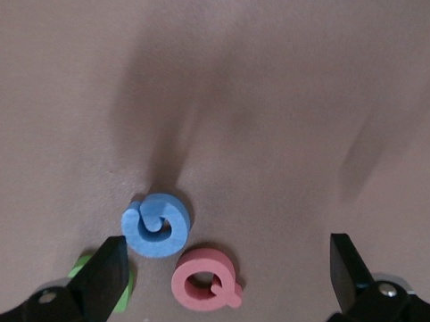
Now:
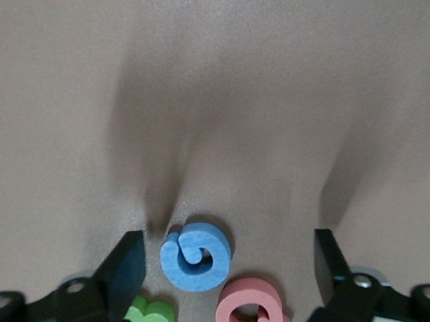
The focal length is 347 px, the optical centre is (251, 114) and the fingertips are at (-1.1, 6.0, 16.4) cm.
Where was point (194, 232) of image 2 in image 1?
[155, 202]
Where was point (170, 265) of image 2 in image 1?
[131, 231]
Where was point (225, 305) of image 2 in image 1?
[181, 271]
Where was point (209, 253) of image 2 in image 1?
[168, 223]
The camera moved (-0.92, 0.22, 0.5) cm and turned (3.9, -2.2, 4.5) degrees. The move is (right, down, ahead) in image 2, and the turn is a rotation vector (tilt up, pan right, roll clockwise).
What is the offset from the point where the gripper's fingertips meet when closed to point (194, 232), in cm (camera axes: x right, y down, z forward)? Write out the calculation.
Same point in image 1: (155, 202)
Lens distortion: small
With the camera's turn undone = (155, 202) rotated by (-3.9, 2.2, -4.5) degrees = (176, 234)
Shift in x = 176 - 194 = -18 px
Pixels from centre = 176 - 251 = -75 px
Depth = (focal length * move right - pixels from centre * move ahead) / shift = (347 * (-0.92) - (-75) * 0.5) / (-18) = (-319.24 - (-37.5)) / (-18) = -281.74 / (-18) = 15.7 cm
Right of the camera = (x - centre x) * depth / focal length = (194 - 251) * 15.7 / 347 = -2.6 cm
Down from the camera = (y - centre y) * depth / focal length = (232 - 114) * 15.7 / 347 = 5.3 cm
From the fingertips = (right, down, depth) - fingertips = (-2.6, 5.3, 15.7) - (-1.1, 6.0, 16.4) = (-1.5, -0.7, -0.7) cm
Between the fingers? yes
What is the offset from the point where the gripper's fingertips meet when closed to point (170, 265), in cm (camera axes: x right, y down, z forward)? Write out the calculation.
Same point in image 1: (131, 231)
Lens distortion: small
With the camera's turn undone = (131, 231) rotated by (-3.9, 2.2, -4.5) degrees = (153, 265)
Shift in x = 153 - 170 = -17 px
Pixels from centre = 153 - 251 = -98 px
Depth = (focal length * move right - pixels from centre * move ahead) / shift = (347 * (-0.92) - (-98) * 0.5) / (-17) = (-319.24 - (-49)) / (-17) = -270.24 / (-17) = 15.9 cm
Right of the camera = (x - centre x) * depth / focal length = (170 - 251) * 15.9 / 347 = -3.7 cm
Down from the camera = (y - centre y) * depth / focal length = (265 - 114) * 15.9 / 347 = 6.9 cm
From the fingertips = (right, down, depth) - fingertips = (-3.7, 6.9, 15.9) - (-1.1, 6.0, 16.4) = (-2.6, 0.9, -0.5) cm
Between the fingers? maybe
